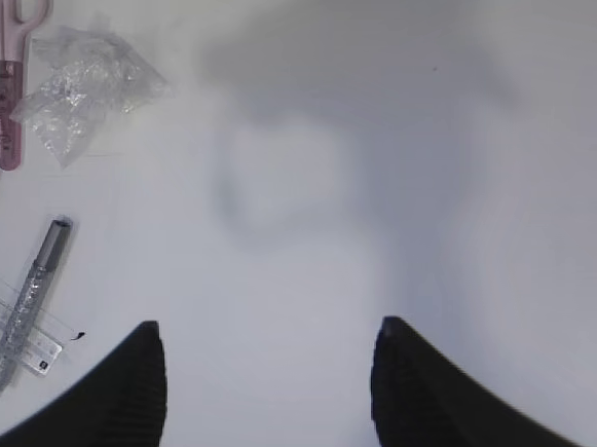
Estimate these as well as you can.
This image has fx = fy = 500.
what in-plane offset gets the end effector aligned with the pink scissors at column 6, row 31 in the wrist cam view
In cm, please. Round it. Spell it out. Left: sixteen centimetres; up: five centimetres
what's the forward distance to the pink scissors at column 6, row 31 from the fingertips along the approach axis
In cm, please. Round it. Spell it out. Twenty-five centimetres
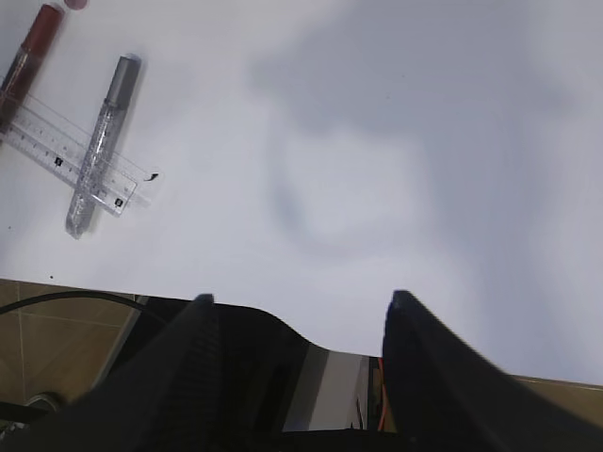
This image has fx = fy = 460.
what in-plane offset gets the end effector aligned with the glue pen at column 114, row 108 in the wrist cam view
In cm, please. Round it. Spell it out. Left: twelve centimetres; up: one centimetre
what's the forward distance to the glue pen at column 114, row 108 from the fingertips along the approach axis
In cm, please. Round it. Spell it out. Twenty-one centimetres
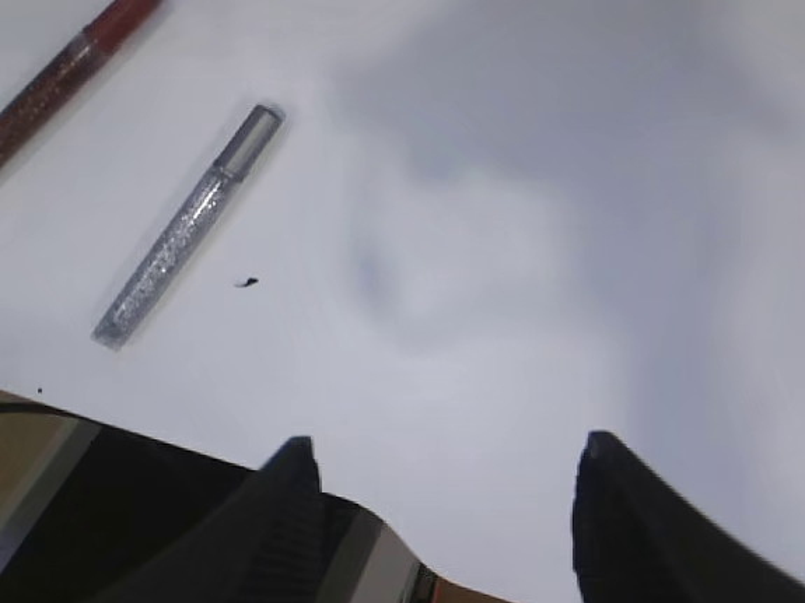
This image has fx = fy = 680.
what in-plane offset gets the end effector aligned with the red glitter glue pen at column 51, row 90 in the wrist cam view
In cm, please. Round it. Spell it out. Left: sixteen centimetres; up: four centimetres
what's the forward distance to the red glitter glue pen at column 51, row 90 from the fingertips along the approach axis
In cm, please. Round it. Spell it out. Twenty-one centimetres
